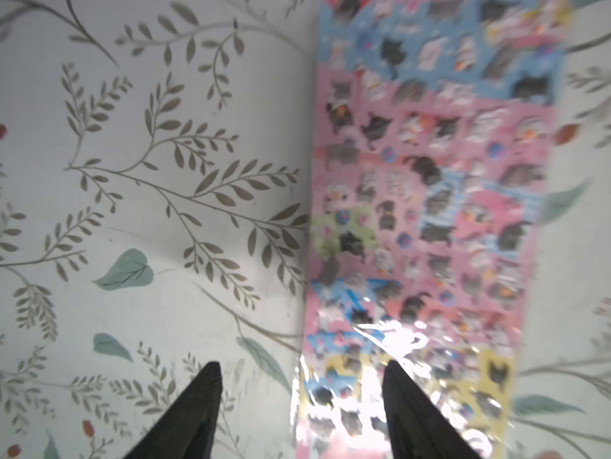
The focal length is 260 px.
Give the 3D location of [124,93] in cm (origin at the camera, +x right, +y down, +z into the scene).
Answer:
(-8.2, -5.8, 11.5)

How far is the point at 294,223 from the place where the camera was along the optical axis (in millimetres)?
116

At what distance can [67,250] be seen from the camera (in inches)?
4.92

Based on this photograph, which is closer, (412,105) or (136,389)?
(412,105)

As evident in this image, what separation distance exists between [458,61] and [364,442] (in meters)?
0.17

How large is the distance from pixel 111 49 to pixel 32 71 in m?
0.04

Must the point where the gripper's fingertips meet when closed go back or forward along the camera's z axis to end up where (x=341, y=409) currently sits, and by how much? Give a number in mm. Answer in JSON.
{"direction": "forward", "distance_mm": 30}

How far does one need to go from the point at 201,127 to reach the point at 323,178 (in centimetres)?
5.9

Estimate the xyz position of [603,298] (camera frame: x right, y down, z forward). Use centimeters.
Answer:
(12.7, 2.7, 11.2)

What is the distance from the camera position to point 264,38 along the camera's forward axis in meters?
0.11

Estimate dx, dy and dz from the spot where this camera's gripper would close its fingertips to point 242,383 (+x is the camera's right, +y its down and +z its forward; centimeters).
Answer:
(-2.9, 2.1, 3.2)

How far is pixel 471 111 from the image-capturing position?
10.7 cm

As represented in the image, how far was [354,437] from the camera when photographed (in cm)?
12.6

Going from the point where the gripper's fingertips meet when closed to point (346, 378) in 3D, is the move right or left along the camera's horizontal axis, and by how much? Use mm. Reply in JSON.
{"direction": "right", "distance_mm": 21}

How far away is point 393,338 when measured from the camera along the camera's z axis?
119 mm

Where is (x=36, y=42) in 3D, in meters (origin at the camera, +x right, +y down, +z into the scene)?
(-0.123, -0.080, 0.115)

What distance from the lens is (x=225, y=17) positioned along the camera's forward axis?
0.11 m

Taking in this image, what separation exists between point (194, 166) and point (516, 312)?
0.16 meters

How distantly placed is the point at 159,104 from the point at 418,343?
6.12 inches

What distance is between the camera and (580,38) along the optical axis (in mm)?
102

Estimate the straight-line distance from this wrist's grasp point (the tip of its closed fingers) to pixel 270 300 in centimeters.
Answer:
3.5

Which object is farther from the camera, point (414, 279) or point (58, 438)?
point (58, 438)

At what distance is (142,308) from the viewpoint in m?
0.13

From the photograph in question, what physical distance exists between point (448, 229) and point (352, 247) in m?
0.04

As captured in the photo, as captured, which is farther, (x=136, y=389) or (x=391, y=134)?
(x=136, y=389)
